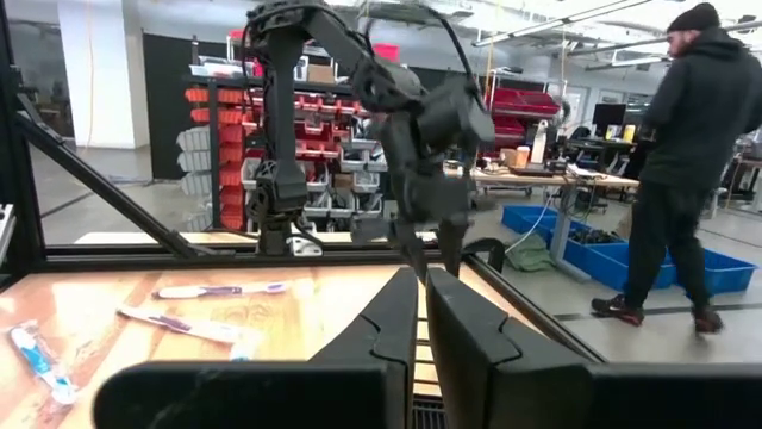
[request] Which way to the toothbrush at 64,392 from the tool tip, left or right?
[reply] left
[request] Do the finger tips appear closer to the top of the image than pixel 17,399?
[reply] yes
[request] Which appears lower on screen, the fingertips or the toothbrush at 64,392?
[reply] the toothbrush at 64,392
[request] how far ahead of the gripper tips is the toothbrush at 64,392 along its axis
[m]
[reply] 0.175 meters
